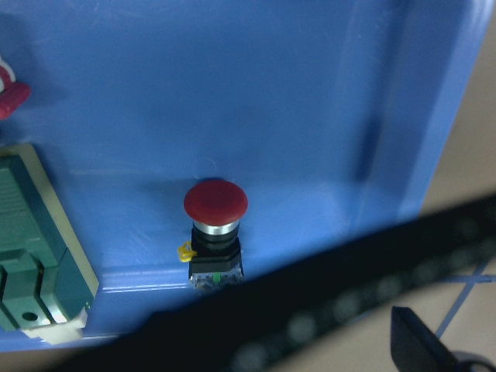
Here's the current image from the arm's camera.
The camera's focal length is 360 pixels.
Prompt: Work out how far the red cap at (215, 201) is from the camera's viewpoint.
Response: 21.5 cm.

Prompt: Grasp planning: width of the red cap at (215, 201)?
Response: 3.8 cm.

